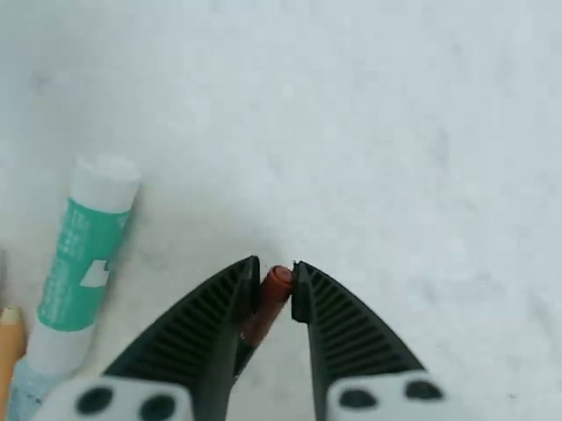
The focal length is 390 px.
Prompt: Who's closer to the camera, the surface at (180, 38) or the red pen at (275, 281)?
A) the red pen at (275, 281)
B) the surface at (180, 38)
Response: A) the red pen at (275, 281)

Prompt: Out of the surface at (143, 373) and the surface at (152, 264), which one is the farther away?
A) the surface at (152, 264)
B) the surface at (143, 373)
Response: A) the surface at (152, 264)

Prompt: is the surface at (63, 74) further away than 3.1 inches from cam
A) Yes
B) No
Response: A) Yes

